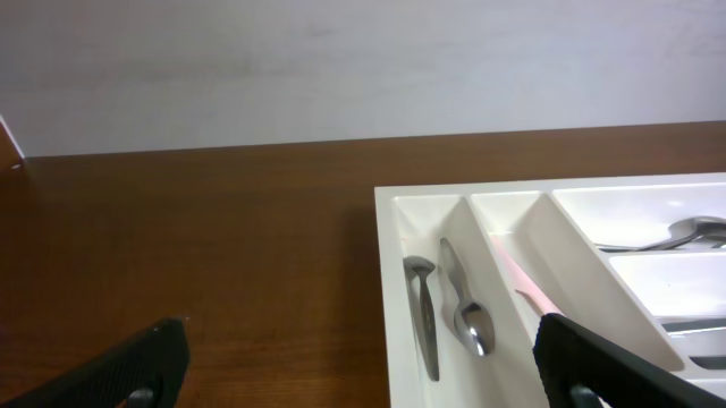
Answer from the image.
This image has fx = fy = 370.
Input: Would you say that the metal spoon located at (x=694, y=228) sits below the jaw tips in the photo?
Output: No.
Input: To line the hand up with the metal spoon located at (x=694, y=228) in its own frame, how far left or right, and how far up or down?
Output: Right 0.337m; down 0.113m.
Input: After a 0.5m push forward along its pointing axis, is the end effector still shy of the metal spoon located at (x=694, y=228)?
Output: No.
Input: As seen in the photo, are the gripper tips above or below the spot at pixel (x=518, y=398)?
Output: Above.
